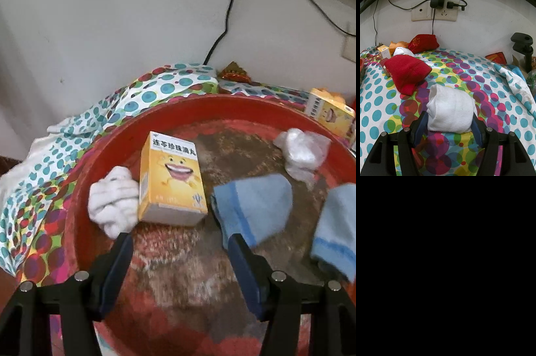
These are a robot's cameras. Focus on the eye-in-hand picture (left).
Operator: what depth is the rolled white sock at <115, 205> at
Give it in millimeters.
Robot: 164
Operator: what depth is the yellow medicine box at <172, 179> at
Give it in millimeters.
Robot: 165
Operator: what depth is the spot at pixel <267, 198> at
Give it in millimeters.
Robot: 143
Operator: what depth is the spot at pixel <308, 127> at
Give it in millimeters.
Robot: 224
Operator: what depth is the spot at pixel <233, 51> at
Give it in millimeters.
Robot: 338
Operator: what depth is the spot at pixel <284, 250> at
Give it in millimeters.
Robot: 156
